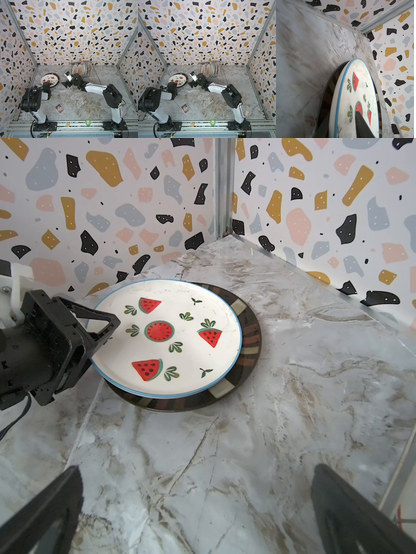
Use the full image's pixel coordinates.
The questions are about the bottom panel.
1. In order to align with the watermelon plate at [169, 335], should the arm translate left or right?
Going by the photo, left.
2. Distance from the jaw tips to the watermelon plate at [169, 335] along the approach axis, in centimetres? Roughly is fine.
About 24 cm, forward only.
